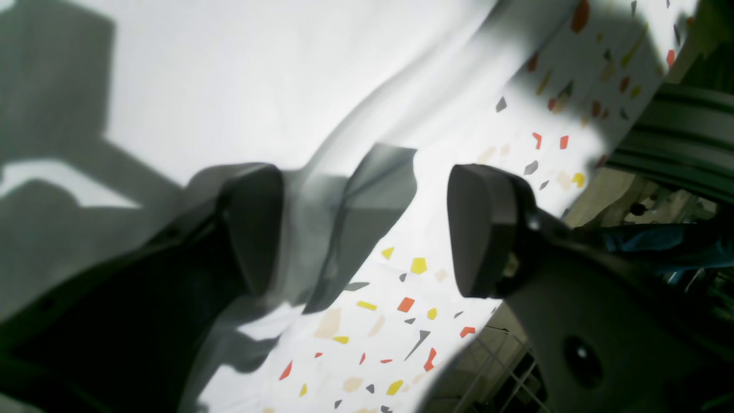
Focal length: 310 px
In this image, which is closer: the spot at pixel (446, 231) or the spot at pixel (228, 338)?

spot at pixel (228, 338)

Tell me how far into the scene the spot at pixel (215, 116) sits, measured from the camera. Measure in mm. Leave out the unit.

97

From this vantage point, how far off is the spot at pixel (30, 82)? Measure in mm. Leave out the unit.

77

Estimate the true distance between the spot at pixel (215, 116) and the spot at pixel (503, 126). Measure in mm. Leave out the unit.

118

camera to the spot at pixel (280, 32) distance pls
Measure in mm. Leave out the unit.

94

camera distance: the spot at pixel (118, 50) less than the spot at pixel (503, 126)? Yes or no?

yes

